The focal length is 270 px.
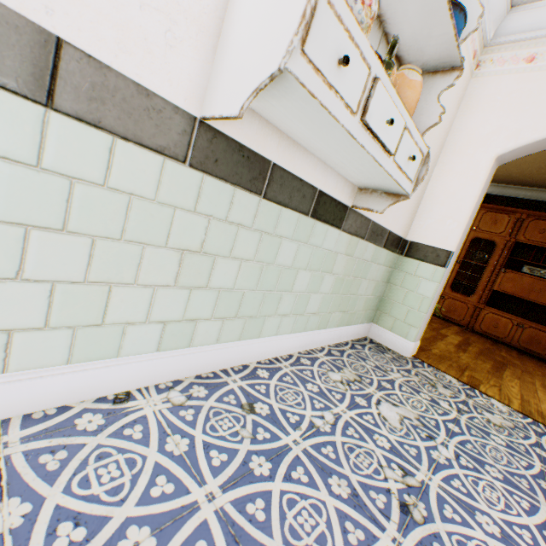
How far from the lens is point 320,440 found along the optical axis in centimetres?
123

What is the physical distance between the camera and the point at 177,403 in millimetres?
1170

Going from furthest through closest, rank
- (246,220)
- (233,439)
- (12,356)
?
(246,220) → (233,439) → (12,356)

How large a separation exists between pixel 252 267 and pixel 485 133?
261cm

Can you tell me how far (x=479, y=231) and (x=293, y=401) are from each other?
20.4ft

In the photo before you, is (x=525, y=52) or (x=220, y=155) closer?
(x=220, y=155)

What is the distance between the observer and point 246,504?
854 millimetres

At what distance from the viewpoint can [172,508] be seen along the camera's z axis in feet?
2.55

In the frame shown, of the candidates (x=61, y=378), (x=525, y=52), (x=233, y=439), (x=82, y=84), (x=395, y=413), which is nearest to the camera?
(x=82, y=84)

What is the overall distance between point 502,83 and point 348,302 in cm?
239

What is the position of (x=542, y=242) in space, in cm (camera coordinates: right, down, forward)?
(502, -57, 509)

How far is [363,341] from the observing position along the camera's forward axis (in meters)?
2.80

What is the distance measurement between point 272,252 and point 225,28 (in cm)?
93

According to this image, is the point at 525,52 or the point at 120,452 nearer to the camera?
the point at 120,452

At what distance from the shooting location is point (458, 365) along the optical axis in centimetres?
306

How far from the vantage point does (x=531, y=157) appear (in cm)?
454

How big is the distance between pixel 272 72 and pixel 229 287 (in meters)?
0.90

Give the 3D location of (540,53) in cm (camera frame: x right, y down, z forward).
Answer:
(223, -184, 228)

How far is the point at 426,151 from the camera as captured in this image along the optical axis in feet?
5.24

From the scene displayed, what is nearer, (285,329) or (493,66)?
(285,329)

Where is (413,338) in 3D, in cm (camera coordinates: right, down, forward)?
(141, 66, 275)

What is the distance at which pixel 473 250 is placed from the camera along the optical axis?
19.9ft

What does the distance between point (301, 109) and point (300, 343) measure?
155 centimetres
